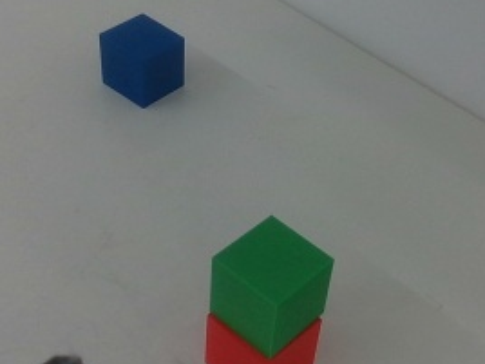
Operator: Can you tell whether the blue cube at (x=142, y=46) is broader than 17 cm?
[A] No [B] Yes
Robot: A
